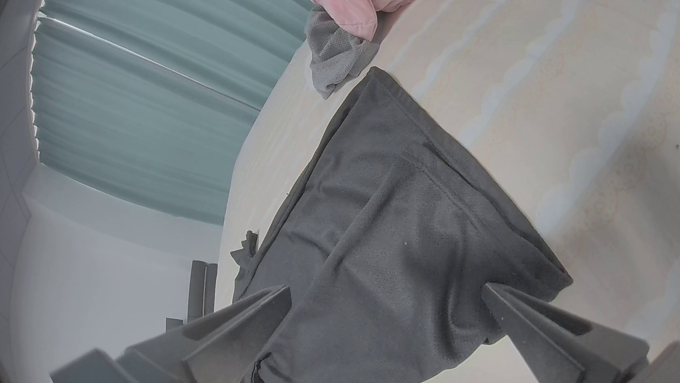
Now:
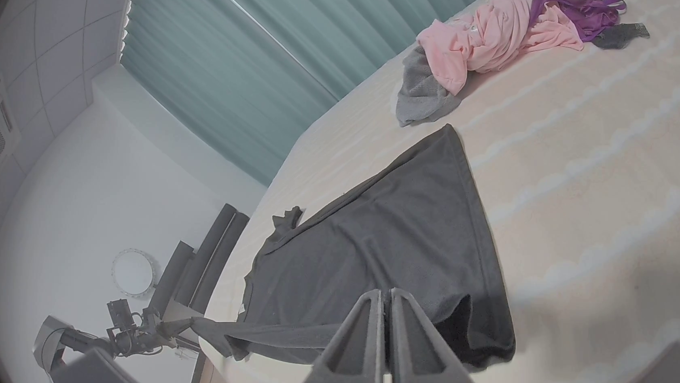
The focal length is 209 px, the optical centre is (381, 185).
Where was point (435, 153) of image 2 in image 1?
[368, 102]
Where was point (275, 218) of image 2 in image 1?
[234, 254]
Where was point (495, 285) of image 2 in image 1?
[510, 216]
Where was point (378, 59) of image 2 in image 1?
[287, 53]
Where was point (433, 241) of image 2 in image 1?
[405, 199]
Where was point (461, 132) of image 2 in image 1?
[390, 70]
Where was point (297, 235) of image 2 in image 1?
[260, 261]
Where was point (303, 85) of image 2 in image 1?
[222, 108]
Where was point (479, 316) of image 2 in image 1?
[509, 268]
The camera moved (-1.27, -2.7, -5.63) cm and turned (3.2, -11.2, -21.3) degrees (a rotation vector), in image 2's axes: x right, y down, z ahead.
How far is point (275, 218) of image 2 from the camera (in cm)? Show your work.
Match in image 1: (234, 254)
Lens distortion: too large to triangulate
Depth ≈ 55.8 cm
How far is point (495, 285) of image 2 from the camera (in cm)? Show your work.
Match in image 1: (510, 216)
Lens distortion: too large to triangulate
Depth ≈ 14.4 cm
